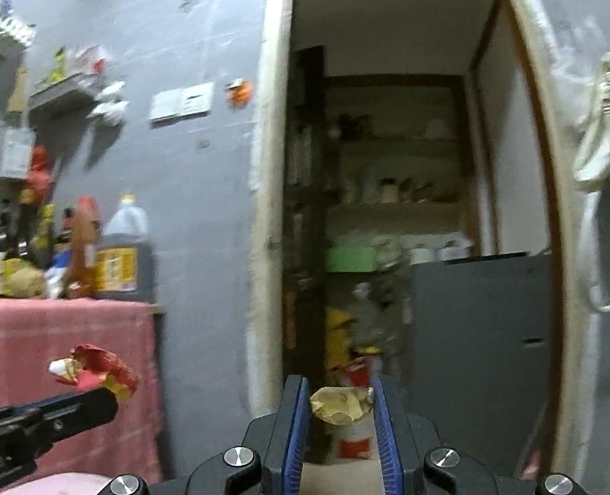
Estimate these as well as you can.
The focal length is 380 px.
Is the point at x=253, y=319 farther from the camera than the point at x=98, y=335, or is it the other way around?
The point at x=253, y=319
the depth at the point at x=437, y=293?
About 105.6cm
Give the depth of the point at x=428, y=234 relative to the camera.
About 199.4cm
How far is it from the point at x=151, y=217 over to the point at x=552, y=240?
About 97.7cm
For this image, determine the depth of the point at x=201, y=210.
About 83.1cm
Check: the point at x=151, y=217 nearer than 50cm to camera? Reply YES or NO.
NO
